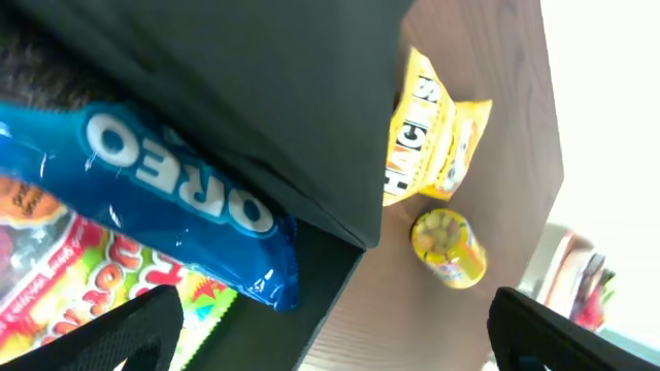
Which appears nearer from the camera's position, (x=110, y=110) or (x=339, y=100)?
(x=110, y=110)

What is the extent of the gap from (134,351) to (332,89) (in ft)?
0.39

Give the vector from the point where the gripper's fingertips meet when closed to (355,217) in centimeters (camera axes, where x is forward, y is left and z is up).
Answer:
(5.8, -1.1, 1.9)

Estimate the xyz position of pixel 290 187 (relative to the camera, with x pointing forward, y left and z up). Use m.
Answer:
(0.135, 0.017, 0.000)

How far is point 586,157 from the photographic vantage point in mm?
661

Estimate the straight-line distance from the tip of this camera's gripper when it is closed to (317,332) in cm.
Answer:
6.7

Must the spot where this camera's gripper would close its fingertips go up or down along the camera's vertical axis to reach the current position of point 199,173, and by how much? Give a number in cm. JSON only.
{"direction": "up", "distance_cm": 3.8}

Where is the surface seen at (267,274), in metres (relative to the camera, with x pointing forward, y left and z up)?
(0.144, 0.028, -0.038)

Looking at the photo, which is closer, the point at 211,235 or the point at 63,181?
the point at 63,181

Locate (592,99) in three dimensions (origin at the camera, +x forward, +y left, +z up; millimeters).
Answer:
(529, -414, 138)

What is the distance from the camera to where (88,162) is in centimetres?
10.3

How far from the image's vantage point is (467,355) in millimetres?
585

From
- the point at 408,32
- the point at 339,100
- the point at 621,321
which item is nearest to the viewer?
the point at 339,100

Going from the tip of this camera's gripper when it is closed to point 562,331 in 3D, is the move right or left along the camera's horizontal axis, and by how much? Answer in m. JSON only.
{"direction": "right", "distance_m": 0.047}

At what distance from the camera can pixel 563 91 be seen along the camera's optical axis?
54.4 centimetres

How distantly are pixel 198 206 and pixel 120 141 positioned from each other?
0.03 meters

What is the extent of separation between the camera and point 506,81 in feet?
1.35

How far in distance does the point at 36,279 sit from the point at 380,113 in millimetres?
168

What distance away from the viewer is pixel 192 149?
0.431ft

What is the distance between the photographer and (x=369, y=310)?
1.079 feet

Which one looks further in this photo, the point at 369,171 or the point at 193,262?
the point at 369,171

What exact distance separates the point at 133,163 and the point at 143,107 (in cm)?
2.4

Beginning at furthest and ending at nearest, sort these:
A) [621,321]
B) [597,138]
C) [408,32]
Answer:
[621,321] > [597,138] > [408,32]

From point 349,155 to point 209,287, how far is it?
97mm

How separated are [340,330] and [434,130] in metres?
0.19

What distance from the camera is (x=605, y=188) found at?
719mm

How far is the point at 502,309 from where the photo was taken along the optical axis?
3.44 inches
